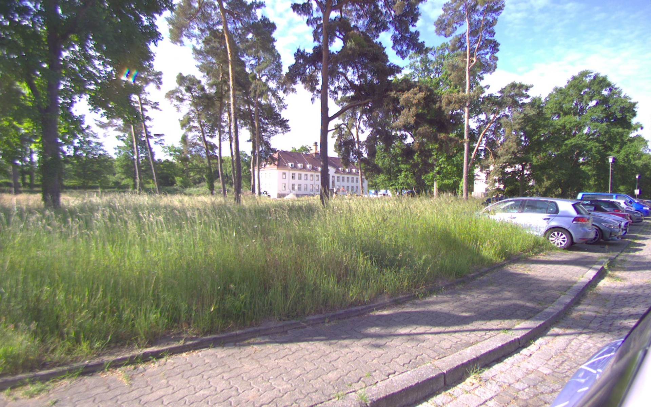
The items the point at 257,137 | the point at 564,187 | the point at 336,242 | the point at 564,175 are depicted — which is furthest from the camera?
the point at 564,187

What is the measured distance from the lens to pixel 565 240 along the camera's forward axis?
9565 millimetres

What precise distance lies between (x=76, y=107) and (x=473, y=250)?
17.1m

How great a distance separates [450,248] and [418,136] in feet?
23.0

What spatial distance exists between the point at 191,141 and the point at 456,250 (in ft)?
180

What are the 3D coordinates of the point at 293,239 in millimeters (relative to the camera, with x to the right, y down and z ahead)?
(-433, 604, 5315)

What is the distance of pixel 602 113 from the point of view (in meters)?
63.7

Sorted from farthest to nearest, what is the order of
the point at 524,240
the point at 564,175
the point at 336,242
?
the point at 564,175 → the point at 524,240 → the point at 336,242

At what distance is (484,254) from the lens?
6.57 meters

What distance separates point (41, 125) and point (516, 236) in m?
16.9

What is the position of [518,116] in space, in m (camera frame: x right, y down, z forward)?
(30.53, -12.41, 52.12)

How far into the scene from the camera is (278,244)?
16.1ft

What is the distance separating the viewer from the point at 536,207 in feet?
31.3

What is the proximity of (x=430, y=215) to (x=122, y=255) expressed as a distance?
5.77m

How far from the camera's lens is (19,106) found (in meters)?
13.0

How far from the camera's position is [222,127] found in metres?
47.5

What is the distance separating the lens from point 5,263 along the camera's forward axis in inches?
148

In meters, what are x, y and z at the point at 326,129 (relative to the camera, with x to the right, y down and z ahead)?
(0.25, -3.34, 16.67)

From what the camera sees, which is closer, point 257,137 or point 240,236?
point 240,236

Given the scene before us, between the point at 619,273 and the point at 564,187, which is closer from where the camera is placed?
the point at 619,273

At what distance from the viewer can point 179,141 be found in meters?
52.1

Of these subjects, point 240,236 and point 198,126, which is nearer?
point 240,236

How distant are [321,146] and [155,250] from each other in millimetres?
12602
